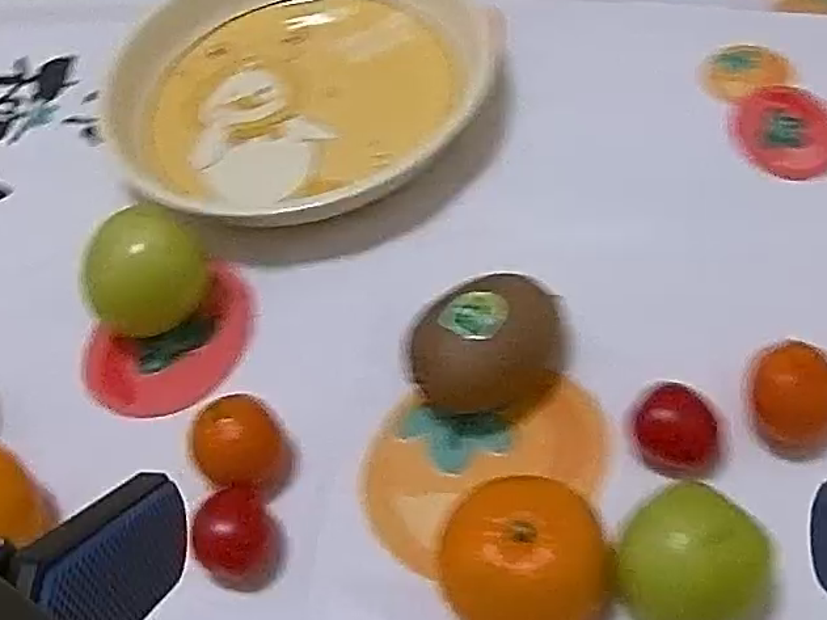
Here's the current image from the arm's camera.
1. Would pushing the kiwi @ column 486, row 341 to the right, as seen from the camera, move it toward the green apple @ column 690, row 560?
yes
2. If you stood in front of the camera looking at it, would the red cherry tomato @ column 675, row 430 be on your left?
yes
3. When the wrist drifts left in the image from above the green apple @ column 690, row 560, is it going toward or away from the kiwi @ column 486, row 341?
toward
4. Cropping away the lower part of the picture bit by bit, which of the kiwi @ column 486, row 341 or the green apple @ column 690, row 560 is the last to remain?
the kiwi
